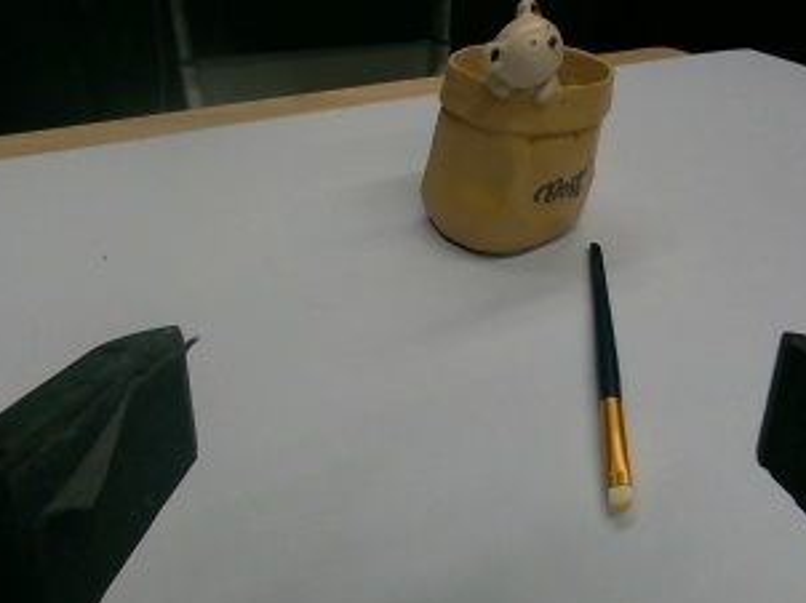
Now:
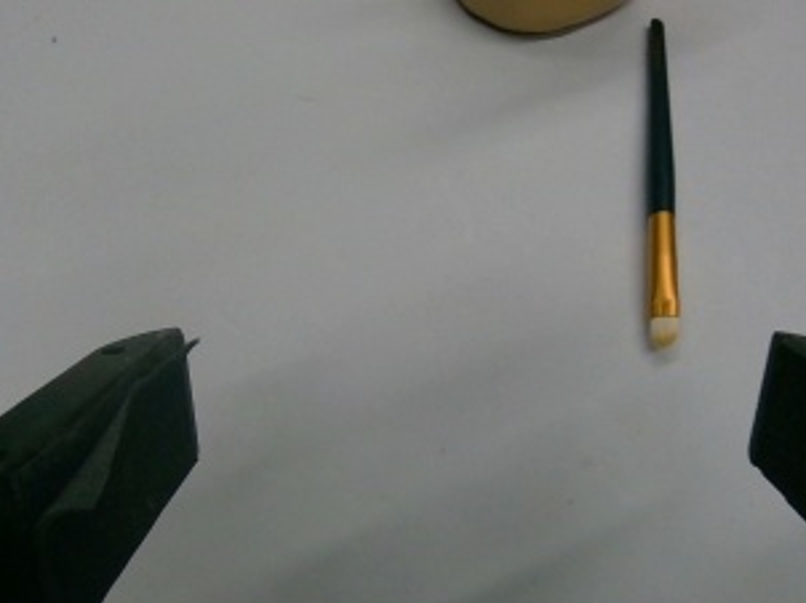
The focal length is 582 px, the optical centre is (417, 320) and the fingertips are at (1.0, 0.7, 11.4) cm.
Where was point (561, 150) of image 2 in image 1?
[524, 347]
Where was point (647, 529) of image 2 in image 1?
out of view
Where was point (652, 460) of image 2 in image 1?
out of view
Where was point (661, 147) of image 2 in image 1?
[606, 343]
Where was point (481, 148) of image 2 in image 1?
[457, 345]
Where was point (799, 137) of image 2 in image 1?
[718, 334]
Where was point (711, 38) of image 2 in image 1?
[639, 257]
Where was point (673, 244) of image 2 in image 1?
[622, 424]
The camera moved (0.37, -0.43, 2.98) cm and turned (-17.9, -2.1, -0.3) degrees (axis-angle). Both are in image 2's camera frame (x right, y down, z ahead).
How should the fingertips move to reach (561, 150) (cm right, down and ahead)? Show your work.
In image 1: (524, 347)
Lens distortion: small
Corrected for the turn = (524, 347) rotated by (17.9, 2.1, 0.3) degrees = (551, 162)
Parallax in y = 162 - 150 = 12 px
Pixels from centre = 162 - 320 = -158 px
Depth = (focal length * move down - pixels from centre * move ahead) / parallax = (582 * (-0.43) - (-158) * 2.98) / 12 = (-250.26 - (-470.84)) / 12 = 220.58 / 12 = 18.4 cm
Right of the camera = (x - centre x) * depth / focal length = (561 - 417) * 18.4 / 582 = 4.6 cm
Down from the camera = (y - centre y) * depth / focal length = (150 - 320) * 18.4 / 582 = -5.4 cm
From the fingertips = (right, down, depth) - fingertips = (4.6, -5.4, 18.4) - (1.0, 0.7, 11.4) = (3.6, -6.1, 7.0) cm
Between the fingers? no
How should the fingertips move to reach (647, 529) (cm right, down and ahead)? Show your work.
In image 1: out of view, so can't triangulate
Estimated depth ≈ 12.3 cm
Right of the camera = (x - centre x) * depth / focal length = (647 - 417) * 12.3 / 582 = 4.9 cm
Down from the camera = (y - centre y) * depth / focal length = (529 - 320) * 12.3 / 582 = 4.4 cm
From the fingertips = (right, down, depth) - fingertips = (4.9, 4.4, 12.3) - (1.0, 0.7, 11.4) = (3.9, 3.7, 0.9) cm
Between the fingers? no
